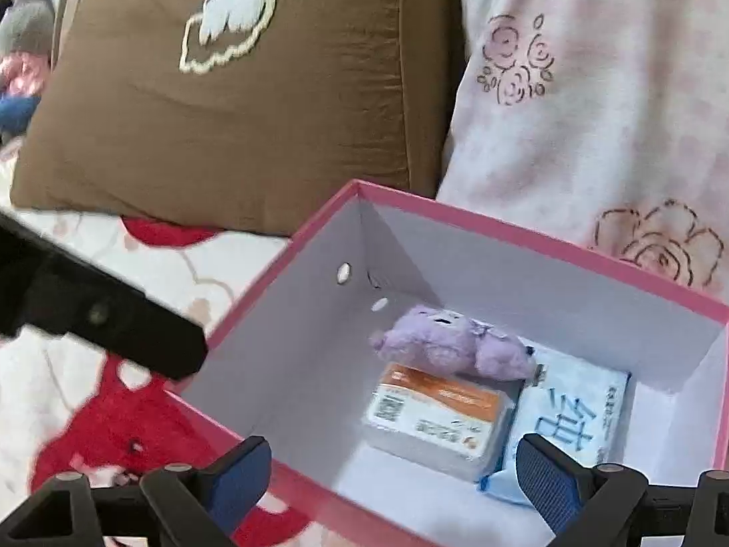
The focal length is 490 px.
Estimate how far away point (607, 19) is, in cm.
24.7
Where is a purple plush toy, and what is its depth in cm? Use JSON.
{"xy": [433, 340], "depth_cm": 32.2}
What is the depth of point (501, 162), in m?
0.347
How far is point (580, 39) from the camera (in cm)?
26.4
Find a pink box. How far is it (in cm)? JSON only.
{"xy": [293, 368], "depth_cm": 36.7}
